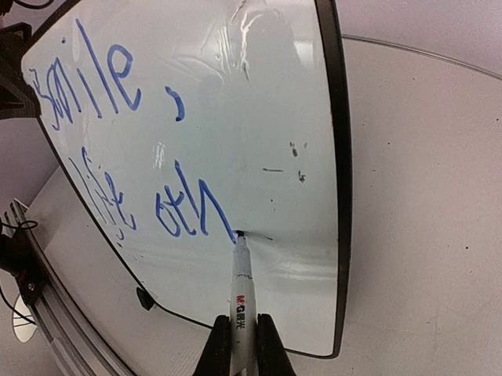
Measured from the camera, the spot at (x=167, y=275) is 21.4cm away.
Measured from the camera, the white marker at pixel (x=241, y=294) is 9.9cm away.
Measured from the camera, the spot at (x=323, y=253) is 12.4cm away.
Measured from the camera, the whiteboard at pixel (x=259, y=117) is 9.6cm away.
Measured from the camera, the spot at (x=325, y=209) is 10.8cm away.
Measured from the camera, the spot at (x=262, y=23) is 7.4cm away.
